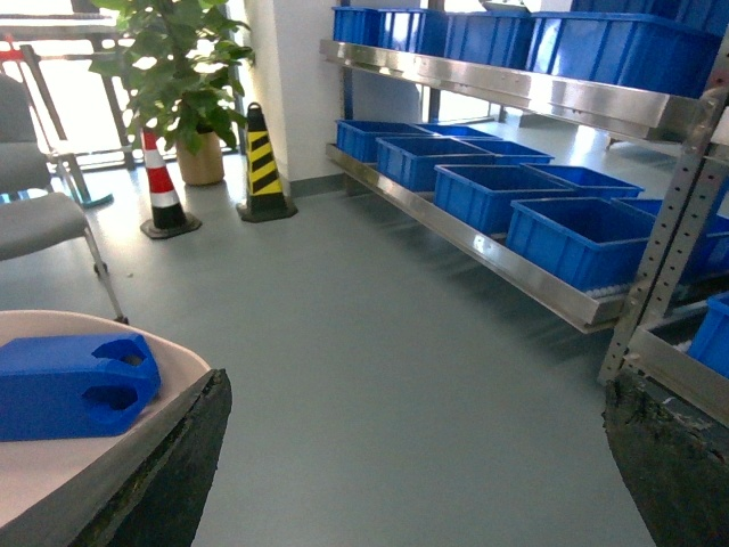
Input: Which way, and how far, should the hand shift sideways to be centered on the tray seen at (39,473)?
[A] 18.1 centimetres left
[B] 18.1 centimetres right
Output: A
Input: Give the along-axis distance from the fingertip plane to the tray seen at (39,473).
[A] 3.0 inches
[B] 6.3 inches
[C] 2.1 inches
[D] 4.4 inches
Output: A
